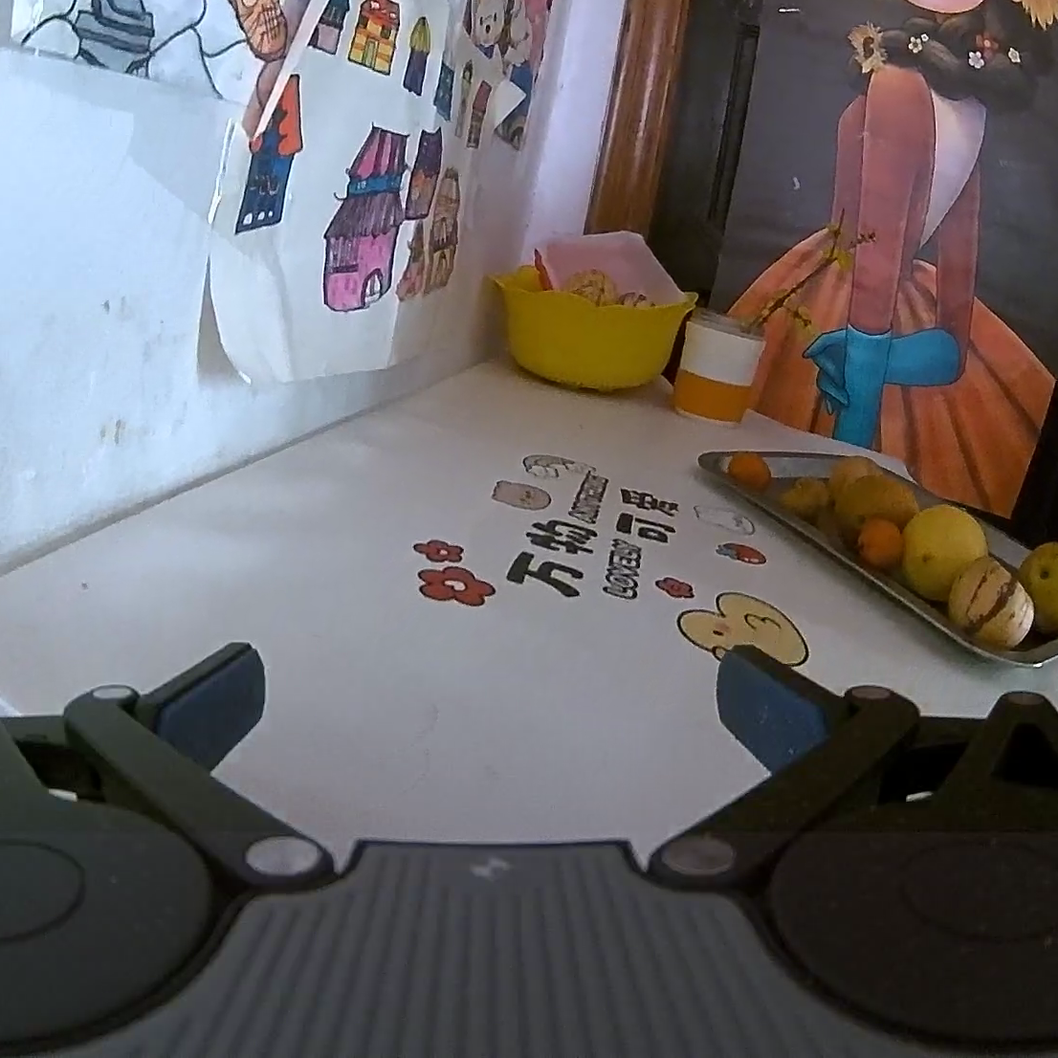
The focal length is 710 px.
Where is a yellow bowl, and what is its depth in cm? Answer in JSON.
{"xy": [562, 339], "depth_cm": 66.0}
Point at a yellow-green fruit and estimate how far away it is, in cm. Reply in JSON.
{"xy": [1056, 576], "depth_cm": 29.3}
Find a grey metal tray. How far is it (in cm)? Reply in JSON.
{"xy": [1035, 650], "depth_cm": 26.9}
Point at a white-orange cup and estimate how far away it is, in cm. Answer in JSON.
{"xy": [721, 351], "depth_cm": 65.8}
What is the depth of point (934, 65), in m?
0.782
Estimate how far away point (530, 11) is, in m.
0.588
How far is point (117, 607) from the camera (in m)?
0.206
